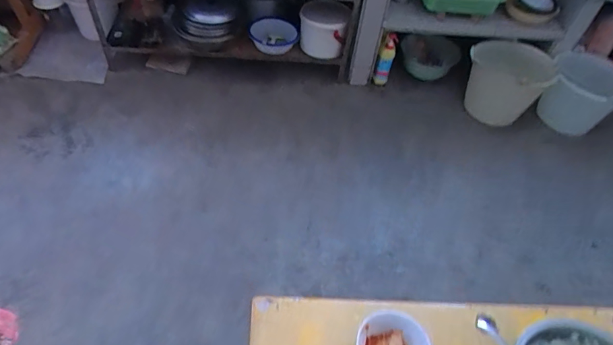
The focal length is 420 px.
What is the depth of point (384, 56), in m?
1.72
